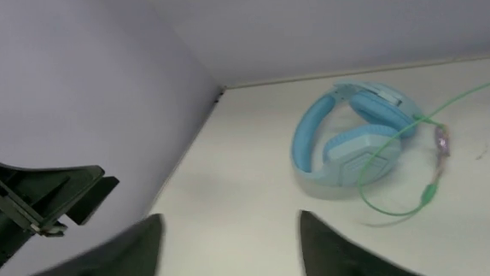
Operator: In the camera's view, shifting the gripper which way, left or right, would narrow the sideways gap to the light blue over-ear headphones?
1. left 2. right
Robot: 2
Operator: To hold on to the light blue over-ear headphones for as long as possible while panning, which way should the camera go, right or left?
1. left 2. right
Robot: 2
